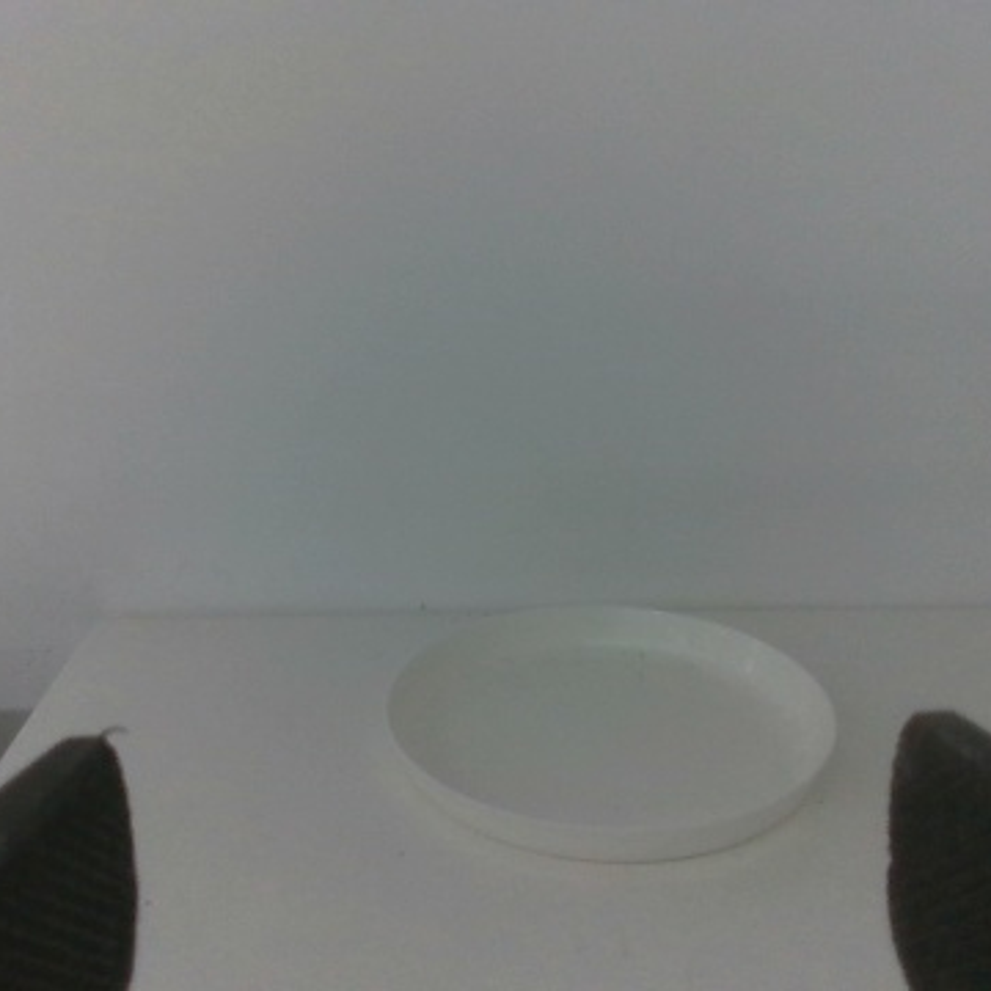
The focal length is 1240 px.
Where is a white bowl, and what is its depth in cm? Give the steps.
Location: (615, 733)
Edge pixels: (392, 734), (832, 734)
Size in the image = 832 - 392 = 440 px
Real size ≈ 18.0 cm
Distance from the camera = focal length · real size / size in the image = 1240 · 18.0 / 440 = 50.7 cm
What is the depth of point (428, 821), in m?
0.478
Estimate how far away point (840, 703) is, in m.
0.561
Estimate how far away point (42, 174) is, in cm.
58.7
